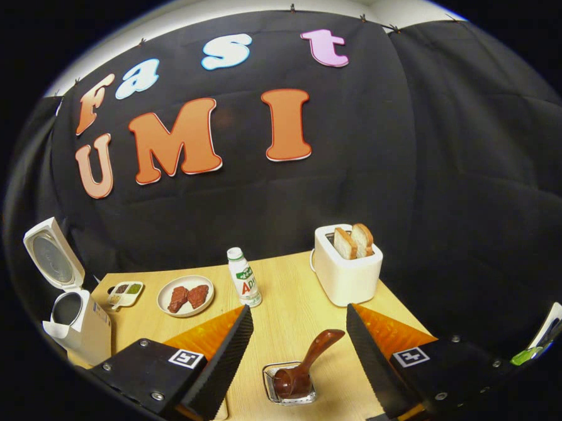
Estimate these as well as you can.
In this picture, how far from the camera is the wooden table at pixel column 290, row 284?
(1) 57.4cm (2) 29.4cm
1
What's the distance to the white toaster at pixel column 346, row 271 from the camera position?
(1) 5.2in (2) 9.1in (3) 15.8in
3
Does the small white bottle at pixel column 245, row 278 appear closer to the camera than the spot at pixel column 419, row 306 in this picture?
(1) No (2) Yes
2
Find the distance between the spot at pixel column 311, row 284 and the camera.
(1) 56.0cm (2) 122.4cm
1
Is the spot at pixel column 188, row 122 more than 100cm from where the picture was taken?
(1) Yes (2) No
2
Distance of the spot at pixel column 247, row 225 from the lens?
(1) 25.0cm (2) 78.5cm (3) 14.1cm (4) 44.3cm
2
